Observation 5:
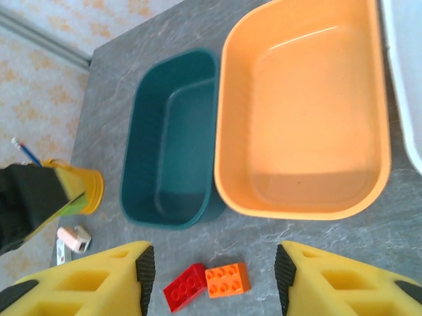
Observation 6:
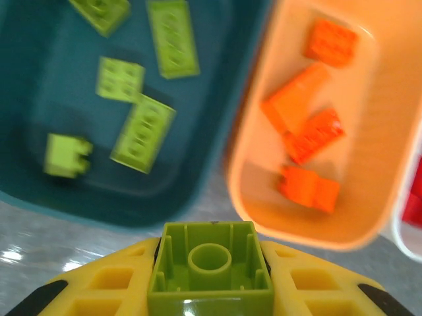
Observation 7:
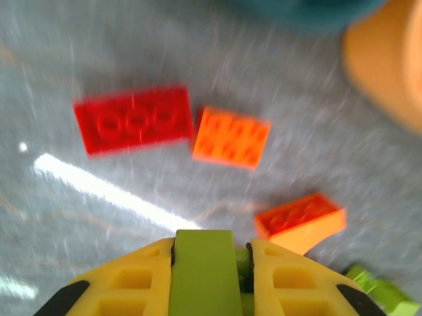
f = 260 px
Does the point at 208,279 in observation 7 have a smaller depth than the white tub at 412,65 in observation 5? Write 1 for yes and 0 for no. 1
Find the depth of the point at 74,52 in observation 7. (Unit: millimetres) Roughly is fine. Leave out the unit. 151
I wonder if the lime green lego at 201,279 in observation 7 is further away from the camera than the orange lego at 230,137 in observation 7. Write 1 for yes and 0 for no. 0
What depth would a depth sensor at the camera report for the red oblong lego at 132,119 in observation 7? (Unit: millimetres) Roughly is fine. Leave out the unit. 152
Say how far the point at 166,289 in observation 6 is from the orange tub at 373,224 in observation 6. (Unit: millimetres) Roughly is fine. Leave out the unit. 234
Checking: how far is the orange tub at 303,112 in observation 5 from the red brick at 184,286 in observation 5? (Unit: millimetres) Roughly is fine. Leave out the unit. 266
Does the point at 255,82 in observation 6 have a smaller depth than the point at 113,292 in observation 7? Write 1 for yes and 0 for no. 0
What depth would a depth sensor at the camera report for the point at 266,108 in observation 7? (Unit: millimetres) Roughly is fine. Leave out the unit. 190
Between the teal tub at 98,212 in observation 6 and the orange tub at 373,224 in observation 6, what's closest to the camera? teal tub
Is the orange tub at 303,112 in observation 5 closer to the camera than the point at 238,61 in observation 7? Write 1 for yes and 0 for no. 0
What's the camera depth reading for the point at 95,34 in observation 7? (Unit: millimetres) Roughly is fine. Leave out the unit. 150
